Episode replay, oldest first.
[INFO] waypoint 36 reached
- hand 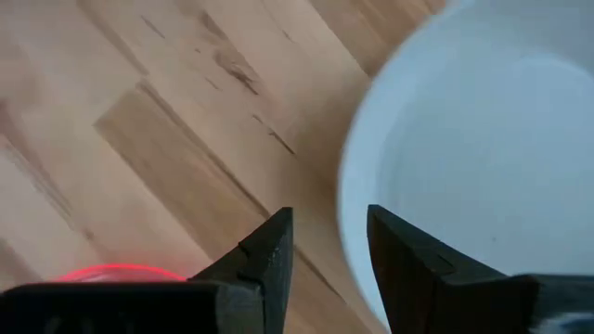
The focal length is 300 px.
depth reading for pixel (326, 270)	178 mm
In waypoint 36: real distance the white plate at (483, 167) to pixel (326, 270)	108 mm
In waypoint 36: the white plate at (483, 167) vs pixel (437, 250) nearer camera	pixel (437, 250)
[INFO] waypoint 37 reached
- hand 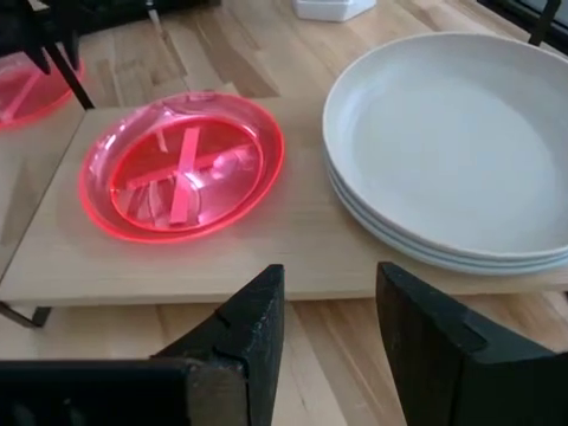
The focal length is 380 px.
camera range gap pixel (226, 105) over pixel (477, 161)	67 mm
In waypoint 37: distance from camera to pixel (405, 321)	81 mm
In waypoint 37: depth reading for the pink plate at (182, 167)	311 mm
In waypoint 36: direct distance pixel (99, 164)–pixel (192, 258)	75 mm
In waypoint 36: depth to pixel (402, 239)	78 mm
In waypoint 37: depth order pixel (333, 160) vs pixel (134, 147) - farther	pixel (134, 147)
